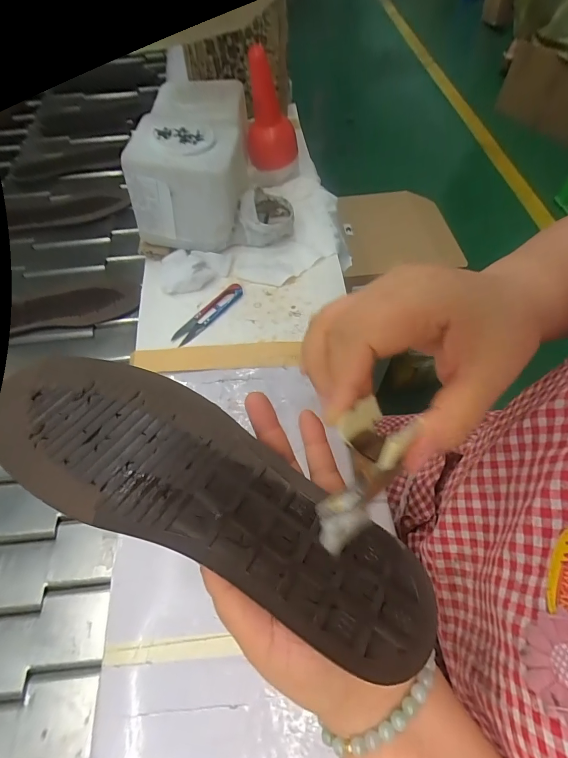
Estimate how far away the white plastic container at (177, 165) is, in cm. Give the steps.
Opposite edges: (184, 77), (185, 250)
True span: about 22.4 cm
Apparent span = sqrt((185 - 184)^2 + (250 - 77)^2) = 173 px
Focal length: about 370 px
Distance = focal length * true span / apparent span = 370 * 22.4 / 173 = 47.9 cm
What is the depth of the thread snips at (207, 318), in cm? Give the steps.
Opposite edges: (173, 341), (240, 285)
True span: about 10.2 cm
Apparent span = sqrt((240 - 173)^2 + (341 - 285)^2) = 87 px
Distance = focal length * true span / apparent span = 370 * 10.2 / 87 = 43.4 cm
